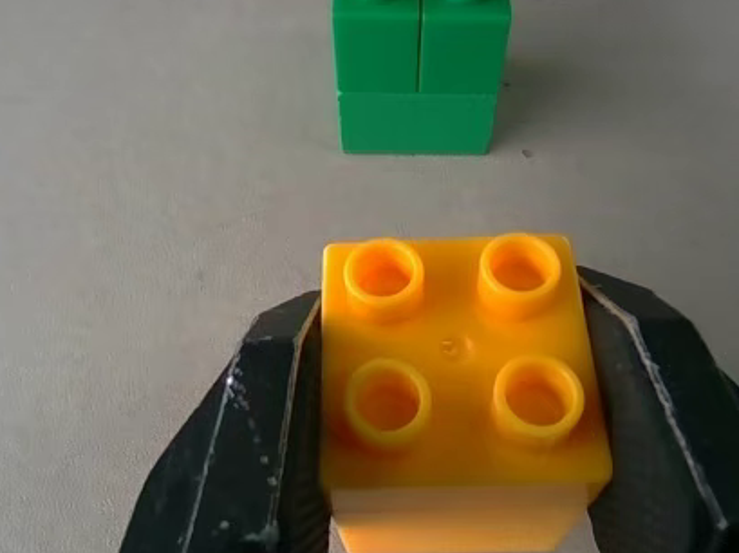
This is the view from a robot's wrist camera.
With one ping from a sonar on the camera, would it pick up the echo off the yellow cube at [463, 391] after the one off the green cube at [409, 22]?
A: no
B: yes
A

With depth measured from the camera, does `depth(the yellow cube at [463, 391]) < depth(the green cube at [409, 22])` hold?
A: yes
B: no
A

